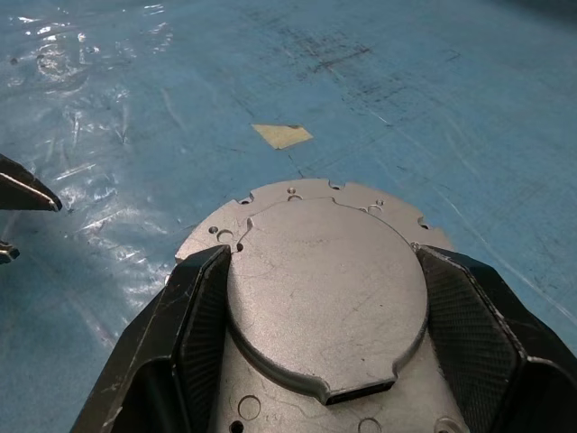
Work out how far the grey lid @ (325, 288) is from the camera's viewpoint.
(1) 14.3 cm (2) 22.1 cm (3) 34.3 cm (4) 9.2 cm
4
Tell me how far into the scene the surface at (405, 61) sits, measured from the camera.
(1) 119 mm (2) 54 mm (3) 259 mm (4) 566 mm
3
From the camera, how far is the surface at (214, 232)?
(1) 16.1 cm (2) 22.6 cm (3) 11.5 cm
3
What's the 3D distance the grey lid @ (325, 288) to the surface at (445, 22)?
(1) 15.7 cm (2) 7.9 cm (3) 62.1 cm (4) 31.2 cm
4
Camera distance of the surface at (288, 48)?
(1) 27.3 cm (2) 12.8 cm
1
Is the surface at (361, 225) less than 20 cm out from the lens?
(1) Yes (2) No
1
